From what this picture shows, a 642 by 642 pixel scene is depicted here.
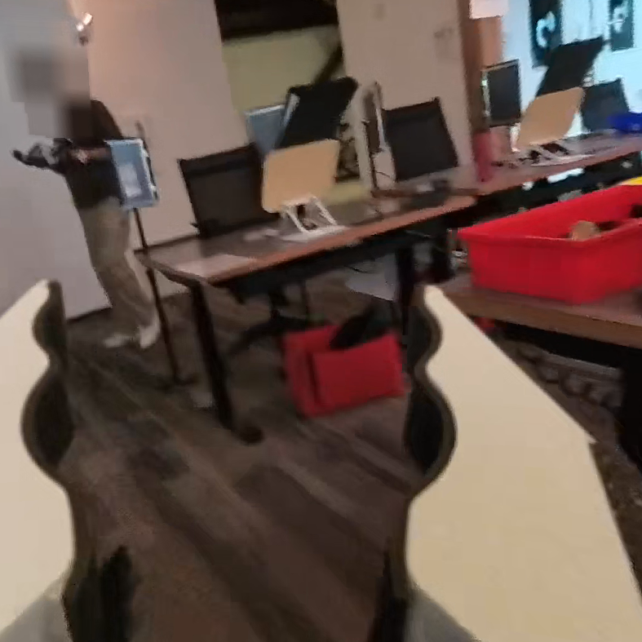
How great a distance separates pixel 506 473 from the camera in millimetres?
88

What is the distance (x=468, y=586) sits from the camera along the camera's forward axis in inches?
2.83

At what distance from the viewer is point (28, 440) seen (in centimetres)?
8.6

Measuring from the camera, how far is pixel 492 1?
4098mm

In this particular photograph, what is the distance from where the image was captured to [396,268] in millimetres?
3132

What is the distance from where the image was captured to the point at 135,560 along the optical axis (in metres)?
1.846
